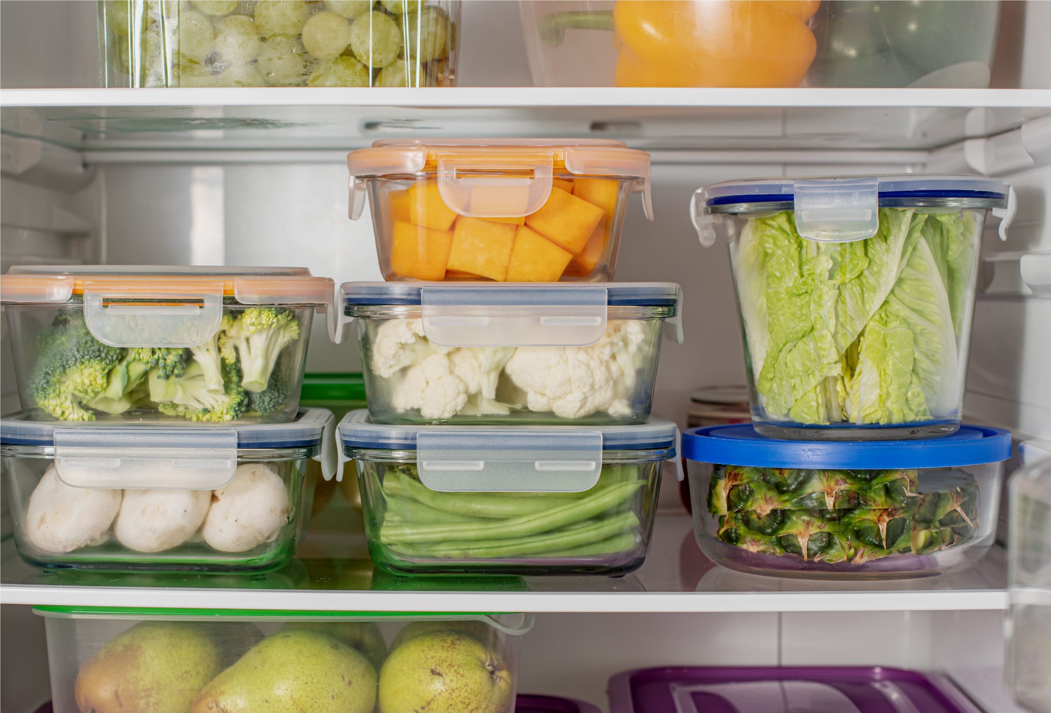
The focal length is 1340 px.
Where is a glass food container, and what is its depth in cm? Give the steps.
Position in the image: (511, 349)
Edge pixels: (338, 330), (681, 340)
Span in pixels = sqrt((681 - 338)^2 + (340 - 330)^2) = 343 px
Real span: about 17.1 cm
Distance from the camera = focal length * real span / span in pixels = 1340 * 17.1 / 343 = 66.8 cm
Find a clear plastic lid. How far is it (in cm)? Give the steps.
Position in the image: (512, 453)
Edge pixels: (345, 450), (679, 460)
Span in pixels = sqrt((679 - 345)^2 + (460 - 450)^2) = 334 px
Real span: about 16.3 cm
Distance from the camera = focal length * real span / span in pixels = 1340 * 16.3 / 334 = 65.4 cm
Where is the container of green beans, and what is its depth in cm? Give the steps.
Position in the image: (510, 497)
Edge pixels: (361, 494), (680, 475)
Span in pixels = sqrt((680 - 361)^2 + (494 - 475)^2) = 320 px
Real span: about 15.9 cm
Distance from the camera = focal length * real span / span in pixels = 1340 * 15.9 / 320 = 66.6 cm
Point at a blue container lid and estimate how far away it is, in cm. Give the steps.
Position in the image: (509, 291)
Edge pixels: (342, 288), (679, 291)
Span in pixels = sqrt((679 - 342)^2 + (291 - 288)^2) = 337 px
Real span: about 16.6 cm
Distance from the camera = focal length * real span / span in pixels = 1340 * 16.6 / 337 = 66.0 cm
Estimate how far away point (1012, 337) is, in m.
0.75
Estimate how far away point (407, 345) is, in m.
0.66
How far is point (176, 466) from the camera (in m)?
0.65
